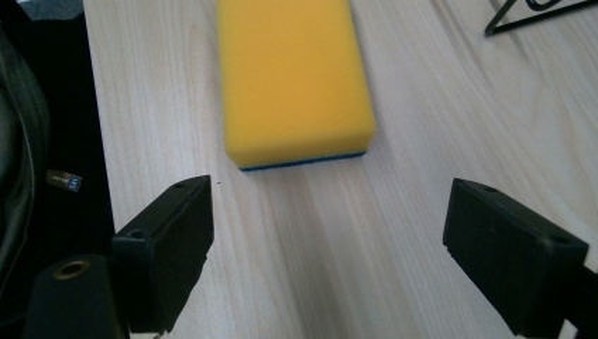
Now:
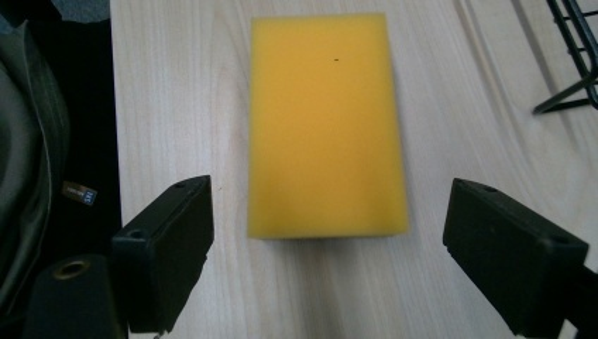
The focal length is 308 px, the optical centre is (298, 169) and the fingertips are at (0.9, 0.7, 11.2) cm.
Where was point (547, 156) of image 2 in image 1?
[502, 71]
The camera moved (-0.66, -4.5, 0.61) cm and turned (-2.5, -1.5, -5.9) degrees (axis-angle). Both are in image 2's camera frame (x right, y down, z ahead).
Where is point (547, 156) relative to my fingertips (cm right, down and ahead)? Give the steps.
Same point in image 1: (502, 71)
Lens distortion: small
Without the rotation = (502, 71) rotated by (2.5, 1.5, 5.9) degrees = (527, 77)
Parallax in y = 77 − 156 = -79 px
Pixels from centre = 77 − 169 = -92 px
Depth = (focal length × move down − pixels from centre × move ahead) ÷ parallax = (308 × (-4.5) − (-92) × 0.61) ÷ (-79) = (-1386 − (-56.12)) ÷ (-79) = -1329.88 ÷ (-79) = 16.8 cm
Right of the camera ≈ 13.8 cm
Down from the camera ≈ -0.7 cm
Offset = (right, down, depth) − fingertips = (13.8, -0.7, 16.8) − (0.9, 0.7, 11.2) = (12.9, -1.4, 5.6) cm
Between the fingers? no
